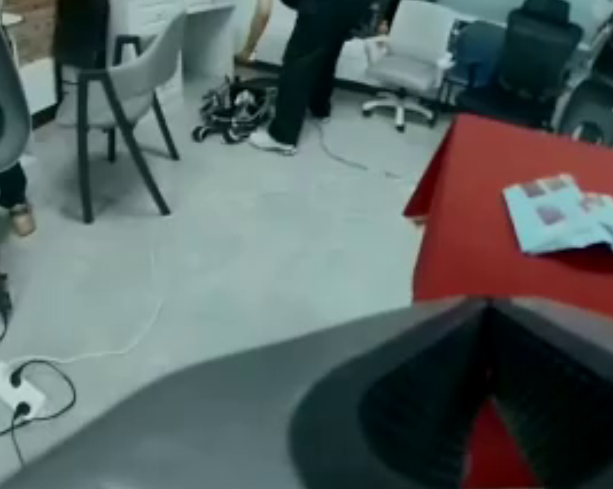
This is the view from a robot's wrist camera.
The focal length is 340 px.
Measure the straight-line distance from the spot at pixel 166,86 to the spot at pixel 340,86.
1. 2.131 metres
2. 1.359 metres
2. 1.359 metres
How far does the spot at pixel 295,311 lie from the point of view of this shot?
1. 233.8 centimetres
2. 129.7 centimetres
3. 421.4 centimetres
2. 129.7 centimetres
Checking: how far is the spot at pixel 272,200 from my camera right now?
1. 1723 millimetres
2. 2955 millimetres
1. 1723 millimetres
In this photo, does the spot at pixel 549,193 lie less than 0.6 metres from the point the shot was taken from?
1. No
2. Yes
2. Yes
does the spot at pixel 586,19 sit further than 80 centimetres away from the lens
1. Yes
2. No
1. Yes
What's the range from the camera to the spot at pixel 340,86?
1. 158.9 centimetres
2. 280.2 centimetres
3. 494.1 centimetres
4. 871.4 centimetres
2. 280.2 centimetres
